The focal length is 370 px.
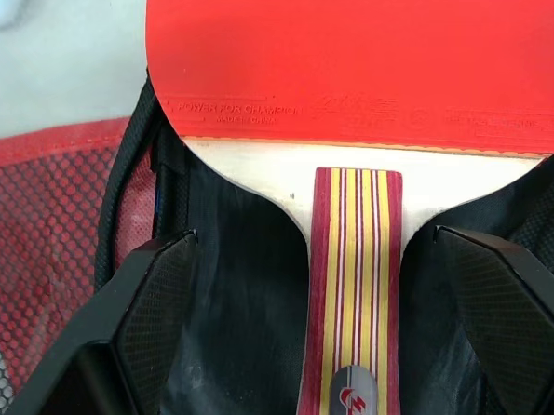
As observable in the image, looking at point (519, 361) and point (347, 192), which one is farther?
point (347, 192)

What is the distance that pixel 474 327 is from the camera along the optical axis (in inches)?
3.44

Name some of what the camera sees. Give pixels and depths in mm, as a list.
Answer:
- table tennis paddle [355, 52]: 112 mm

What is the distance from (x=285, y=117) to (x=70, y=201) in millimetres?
85

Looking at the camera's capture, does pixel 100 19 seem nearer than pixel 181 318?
No

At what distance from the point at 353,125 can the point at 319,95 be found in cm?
1.3

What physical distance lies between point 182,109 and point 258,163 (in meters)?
0.028

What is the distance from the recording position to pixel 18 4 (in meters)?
0.169

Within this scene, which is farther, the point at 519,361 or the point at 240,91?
the point at 240,91

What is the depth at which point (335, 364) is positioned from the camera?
93mm

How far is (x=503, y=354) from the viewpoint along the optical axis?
75mm

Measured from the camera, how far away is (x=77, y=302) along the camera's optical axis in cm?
12.7

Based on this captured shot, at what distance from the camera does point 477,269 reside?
0.283 ft

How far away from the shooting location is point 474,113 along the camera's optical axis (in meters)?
0.110

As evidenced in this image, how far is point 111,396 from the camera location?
61 millimetres

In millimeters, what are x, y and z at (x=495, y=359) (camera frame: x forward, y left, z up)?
(77, -47, -32)

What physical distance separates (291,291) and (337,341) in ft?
0.106

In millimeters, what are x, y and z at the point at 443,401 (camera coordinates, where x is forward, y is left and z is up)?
(109, -50, -59)
